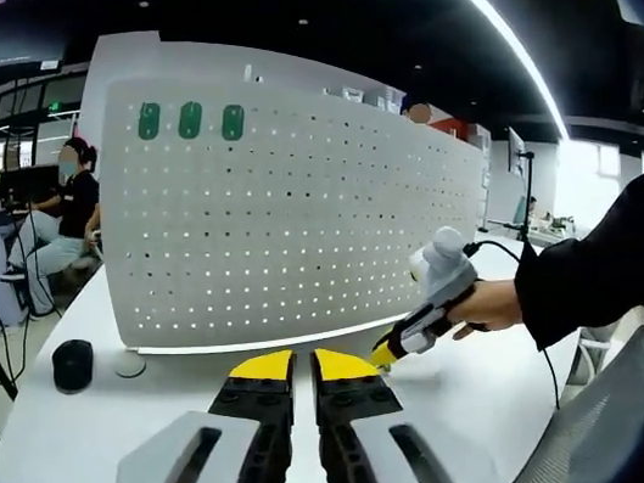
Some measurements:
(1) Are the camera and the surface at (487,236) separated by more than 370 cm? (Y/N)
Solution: N
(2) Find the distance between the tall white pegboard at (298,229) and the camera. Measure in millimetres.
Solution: 341 mm
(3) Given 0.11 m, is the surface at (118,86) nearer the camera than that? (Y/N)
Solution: N
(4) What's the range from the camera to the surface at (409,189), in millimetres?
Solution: 413 mm
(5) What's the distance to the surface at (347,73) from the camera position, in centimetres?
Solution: 286.8 cm
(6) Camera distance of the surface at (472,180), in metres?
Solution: 0.500 m
